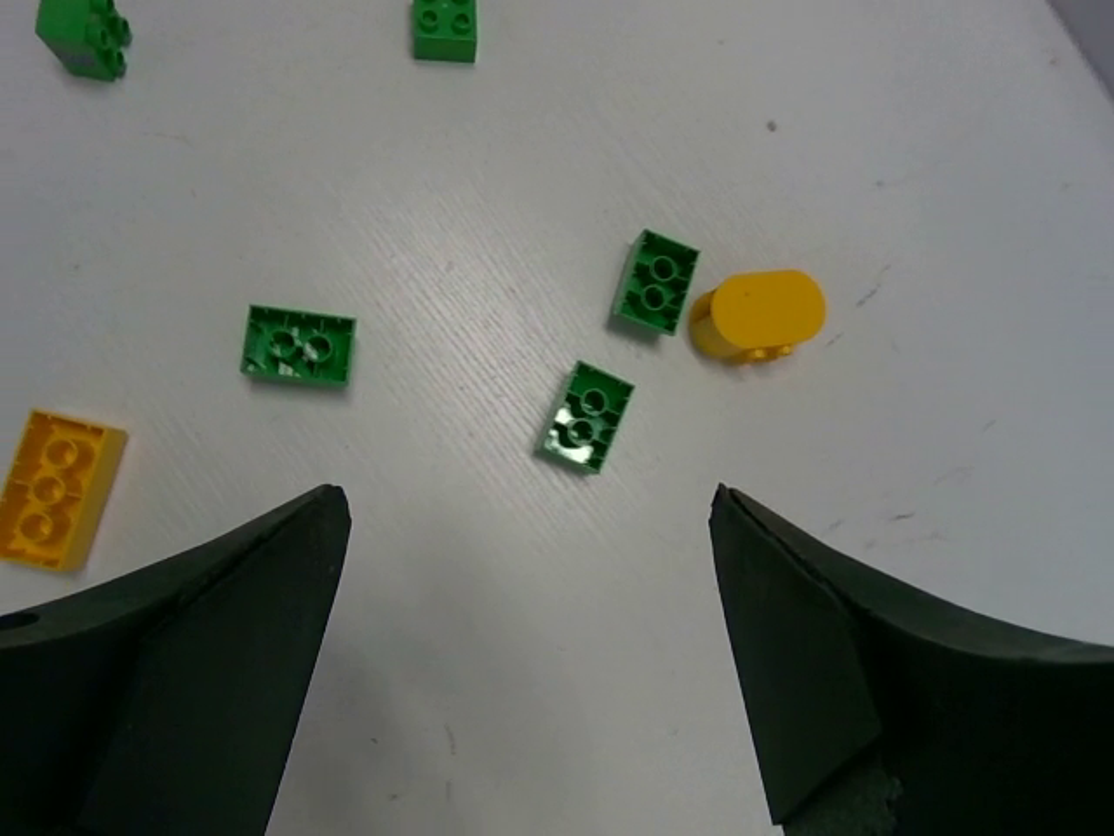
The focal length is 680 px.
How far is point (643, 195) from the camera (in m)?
0.371
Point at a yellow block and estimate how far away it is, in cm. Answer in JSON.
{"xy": [67, 457], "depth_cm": 29.4}
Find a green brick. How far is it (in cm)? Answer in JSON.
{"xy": [291, 347], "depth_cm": 32.0}
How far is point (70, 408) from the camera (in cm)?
31.0
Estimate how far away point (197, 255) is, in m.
0.326
